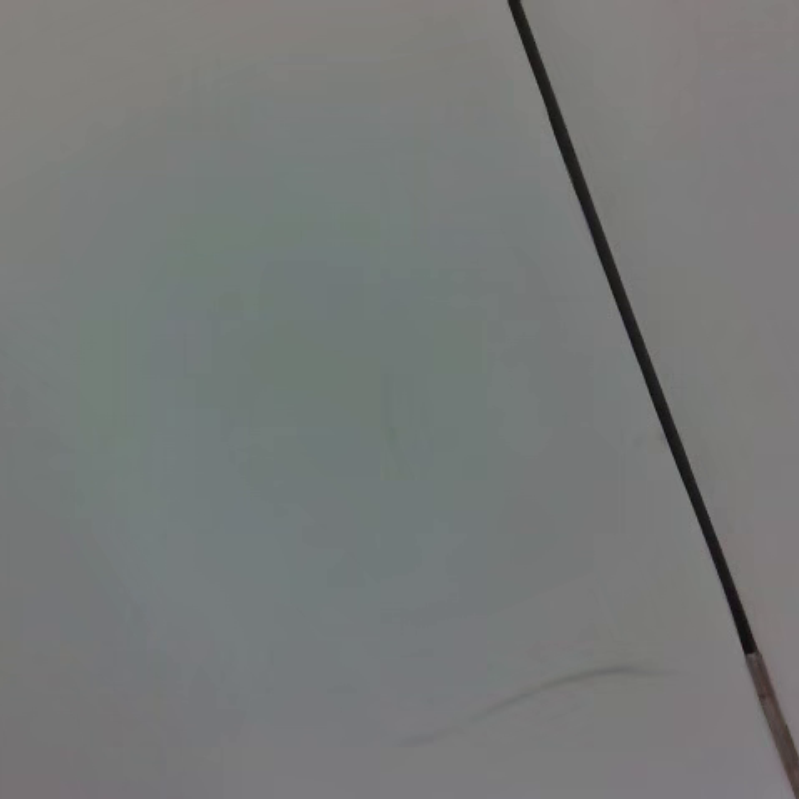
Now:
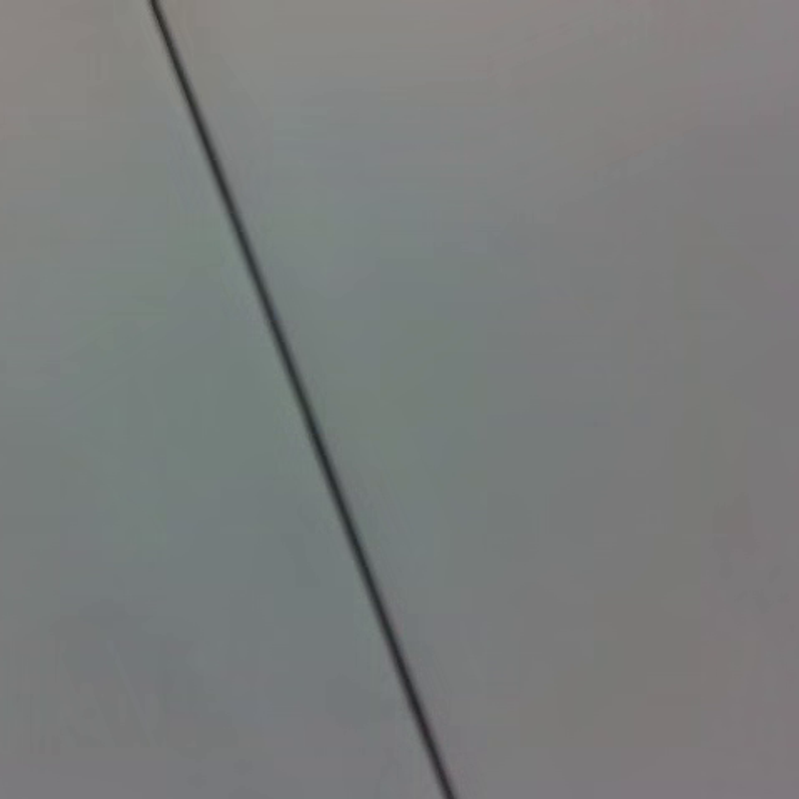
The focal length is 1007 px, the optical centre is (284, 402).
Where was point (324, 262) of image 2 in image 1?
out of view
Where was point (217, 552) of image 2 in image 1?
[439, 269]
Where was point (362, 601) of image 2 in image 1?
[610, 320]
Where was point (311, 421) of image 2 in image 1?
[553, 106]
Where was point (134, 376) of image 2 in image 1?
[339, 64]
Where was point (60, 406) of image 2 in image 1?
[259, 106]
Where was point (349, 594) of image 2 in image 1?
[594, 312]
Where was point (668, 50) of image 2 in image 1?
out of view
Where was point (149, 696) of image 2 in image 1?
[369, 421]
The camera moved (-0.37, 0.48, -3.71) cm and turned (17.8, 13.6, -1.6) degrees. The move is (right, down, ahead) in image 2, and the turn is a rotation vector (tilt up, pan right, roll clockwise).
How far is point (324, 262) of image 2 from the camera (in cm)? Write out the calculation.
Same point in image 1: out of view, so can't triangulate
Depth ≈ 36.2 cm
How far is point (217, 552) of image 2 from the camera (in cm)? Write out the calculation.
Same point in image 1: (439, 269)
Lens distortion: small
Corrected for the turn = (439, 269) rotated by (-17.8, -13.6, 1.6) degrees = (196, 587)
Parallax in y = 587 − 552 = 35 px
Pixels from centre = 587 − 402 = 185 px
Depth = (focal length × move down − pixels from centre × move ahead) / parallax = (1007 × 0.48 − 185 × (-3.71)) / 35 = (483.36 − (-686.35)) / 35 = 1169.71 / 35 = 33.4 cm
